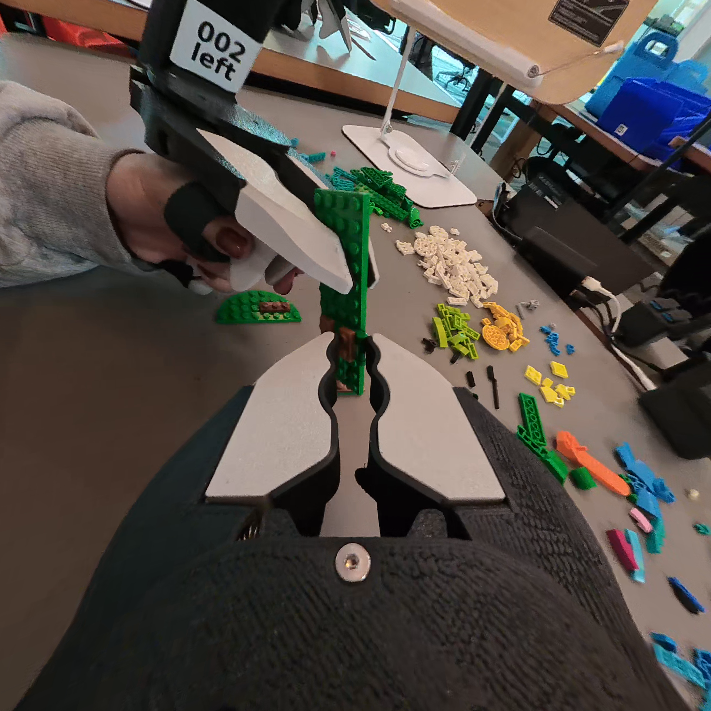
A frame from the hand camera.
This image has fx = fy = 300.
(1) In this photo, does the brown strip seen at (276, 307) lie less than 0.1 metres from the point the shot was taken from?
Solution: no
(2) The long green plate assembly seen at (346, 230) or the point at (704, 643), farther from camera?
Solution: the point at (704, 643)
(3) Depth ordering question: the point at (3, 567) in front of the grey table seen at (115, 384) relative to the camera?
Solution: yes
(4) Roughly how far is the brown strip seen at (276, 307) from the point at (704, 643) in the actual scene?
Solution: 0.395 metres
(5) How far apart are the grey table seen at (115, 384) and the long green plate assembly seen at (346, 230) in real space, point to point?
Solution: 0.166 metres
